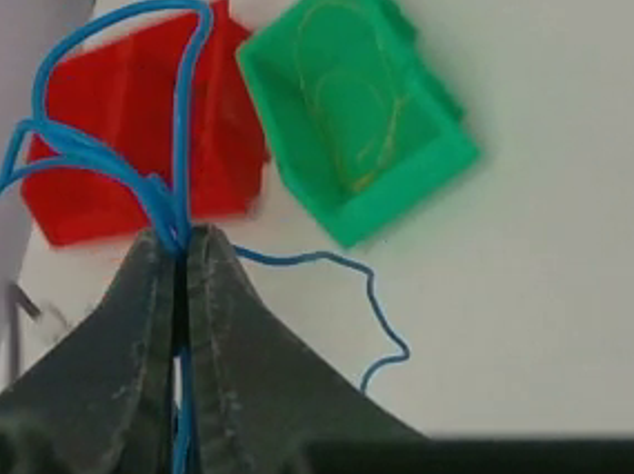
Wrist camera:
If someone looks at a mirrored copy of this photo, which side, right or left, should they search for the red double bin seen at (x=110, y=87)?
right

Would the part of the red double bin seen at (x=110, y=87) be in the half of this photo touching the neighbouring image if the neighbour went on the right?
no

